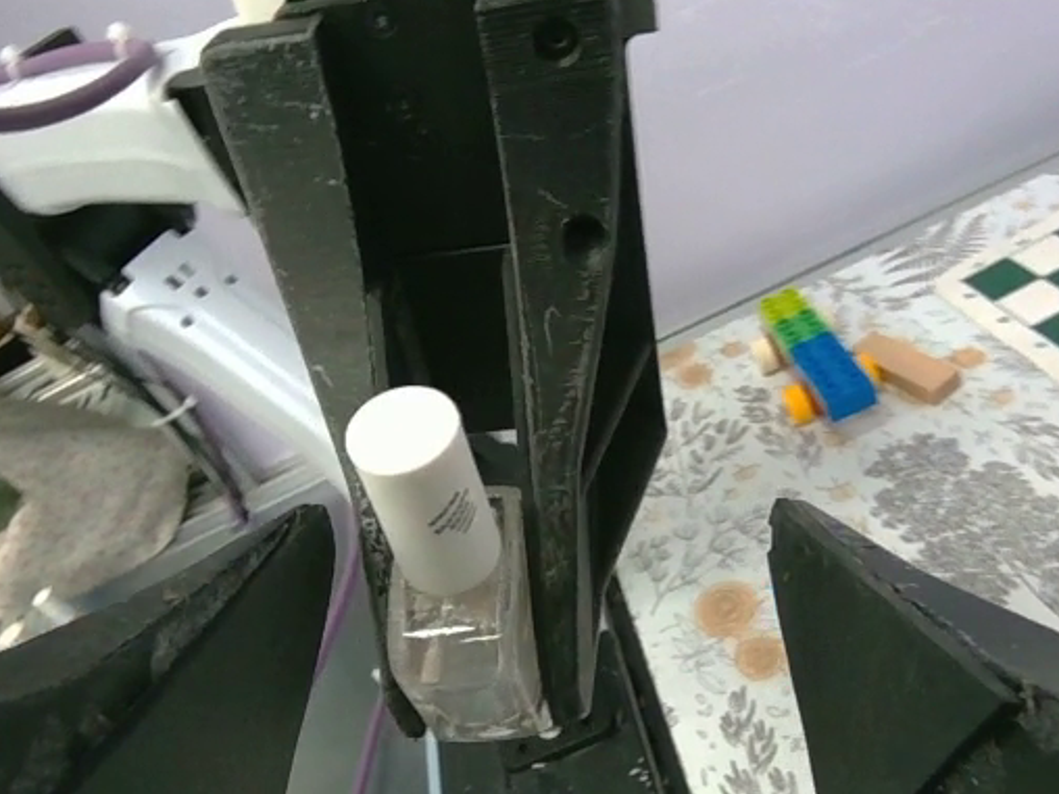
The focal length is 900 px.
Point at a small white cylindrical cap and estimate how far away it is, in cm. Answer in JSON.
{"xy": [405, 442], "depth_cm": 11.8}
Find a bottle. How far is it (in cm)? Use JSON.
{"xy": [461, 642], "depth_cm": 14.3}
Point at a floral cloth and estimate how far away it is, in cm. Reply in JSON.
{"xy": [1001, 474], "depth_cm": 52.2}
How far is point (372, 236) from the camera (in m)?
0.167
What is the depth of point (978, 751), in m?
0.076
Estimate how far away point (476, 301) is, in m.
0.188
